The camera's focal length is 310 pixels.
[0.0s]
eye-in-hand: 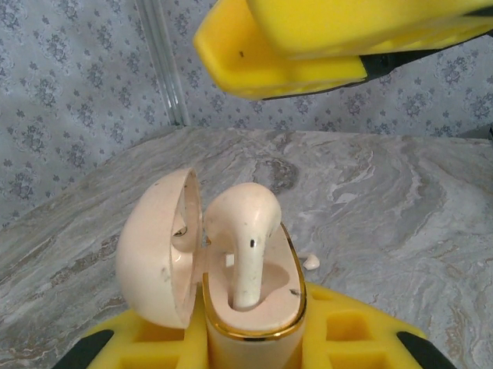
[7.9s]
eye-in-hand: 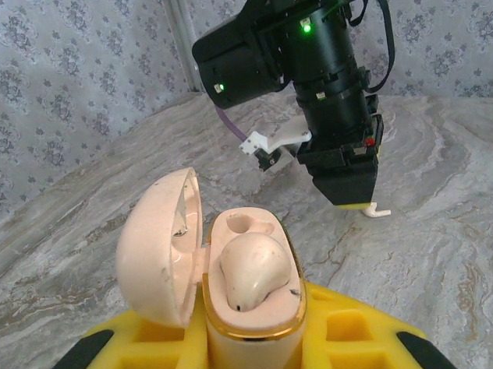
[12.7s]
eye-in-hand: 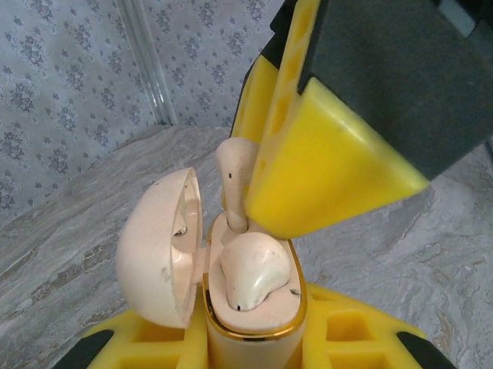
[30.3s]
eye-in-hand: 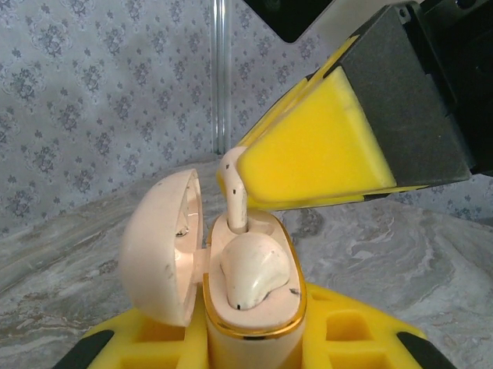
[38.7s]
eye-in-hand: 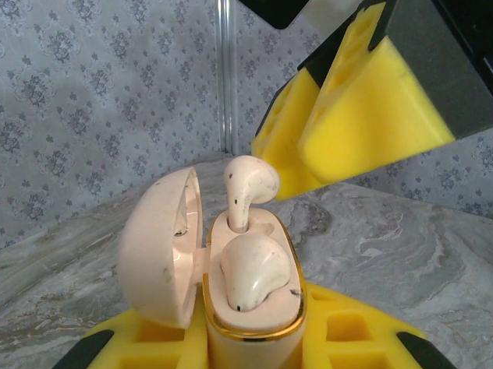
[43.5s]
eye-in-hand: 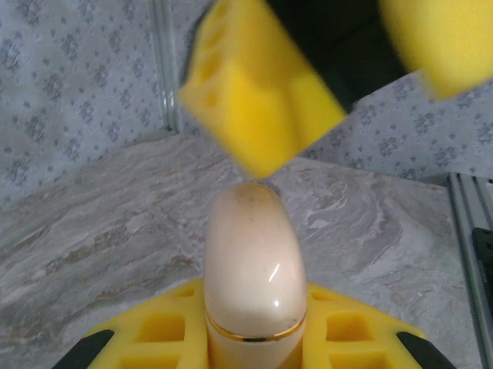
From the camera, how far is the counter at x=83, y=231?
roughly 0.471 m
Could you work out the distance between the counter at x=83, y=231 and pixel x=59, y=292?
roughly 0.117 m
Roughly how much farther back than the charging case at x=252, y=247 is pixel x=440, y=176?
roughly 0.607 m
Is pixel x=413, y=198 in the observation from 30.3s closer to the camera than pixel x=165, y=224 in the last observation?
no
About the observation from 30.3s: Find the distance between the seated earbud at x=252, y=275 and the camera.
roughly 0.060 m
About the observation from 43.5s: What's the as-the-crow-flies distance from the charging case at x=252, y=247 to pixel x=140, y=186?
roughly 0.564 m
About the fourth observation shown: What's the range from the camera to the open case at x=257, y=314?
roughly 0.058 m
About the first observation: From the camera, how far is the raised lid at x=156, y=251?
roughly 0.060 m
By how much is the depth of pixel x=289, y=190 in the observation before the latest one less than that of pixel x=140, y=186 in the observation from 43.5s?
0.475 m
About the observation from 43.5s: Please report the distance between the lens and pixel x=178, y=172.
roughly 0.638 m
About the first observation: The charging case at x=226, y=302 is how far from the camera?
roughly 0.065 m
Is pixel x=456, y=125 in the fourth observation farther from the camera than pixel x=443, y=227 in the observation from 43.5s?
no
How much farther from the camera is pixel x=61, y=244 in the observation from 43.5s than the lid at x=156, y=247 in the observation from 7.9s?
0.388 m
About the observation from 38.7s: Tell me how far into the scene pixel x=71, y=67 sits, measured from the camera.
roughly 0.546 m
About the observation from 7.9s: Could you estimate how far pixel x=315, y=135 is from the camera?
roughly 0.286 m
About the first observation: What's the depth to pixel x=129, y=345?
roughly 0.060 m
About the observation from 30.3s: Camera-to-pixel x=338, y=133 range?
roughly 0.080 m
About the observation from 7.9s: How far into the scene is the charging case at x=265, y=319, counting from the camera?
roughly 0.057 m
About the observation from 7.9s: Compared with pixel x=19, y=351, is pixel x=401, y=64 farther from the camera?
yes
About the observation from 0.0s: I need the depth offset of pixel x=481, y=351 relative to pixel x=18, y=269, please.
roughly -0.164 m
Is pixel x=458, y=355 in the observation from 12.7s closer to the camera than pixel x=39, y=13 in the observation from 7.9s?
yes
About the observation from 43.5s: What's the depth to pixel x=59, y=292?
roughly 0.373 m
